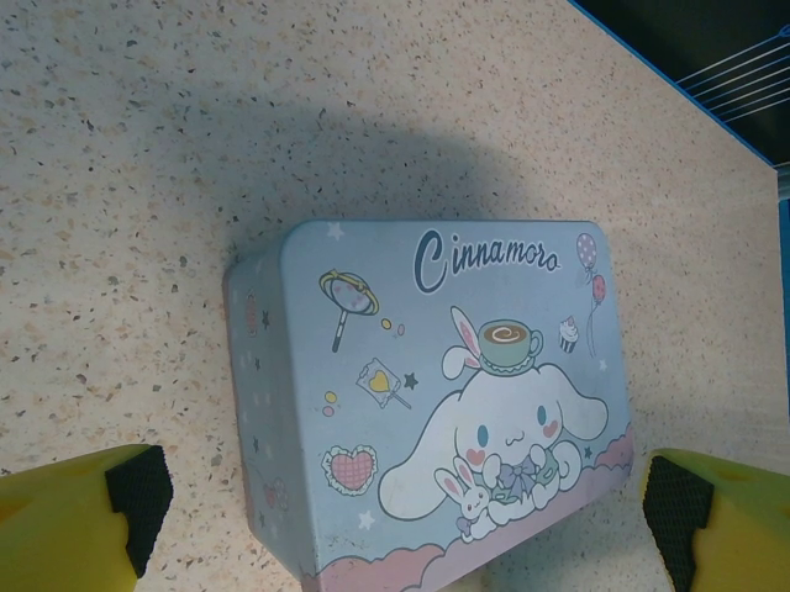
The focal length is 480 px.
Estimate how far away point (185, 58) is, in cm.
20.7
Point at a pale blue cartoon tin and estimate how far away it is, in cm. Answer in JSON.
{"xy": [432, 407], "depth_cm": 17.0}
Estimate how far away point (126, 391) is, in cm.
18.3
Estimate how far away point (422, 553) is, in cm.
16.2
